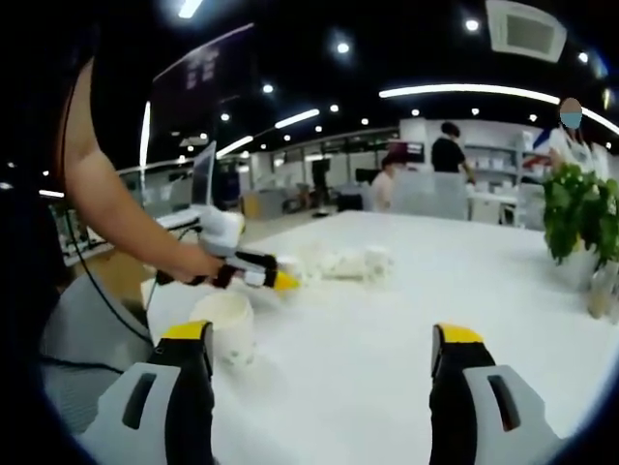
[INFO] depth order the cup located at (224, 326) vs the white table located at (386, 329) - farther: The white table
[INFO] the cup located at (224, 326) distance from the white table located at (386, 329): 0.229 m
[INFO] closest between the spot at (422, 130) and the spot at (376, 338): The spot at (376, 338)
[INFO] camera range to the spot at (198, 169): 0.734 m
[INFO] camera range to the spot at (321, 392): 0.183 m
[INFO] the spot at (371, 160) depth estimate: 4.986 m
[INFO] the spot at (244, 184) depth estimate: 5.070 m
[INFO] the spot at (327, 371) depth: 0.215 m
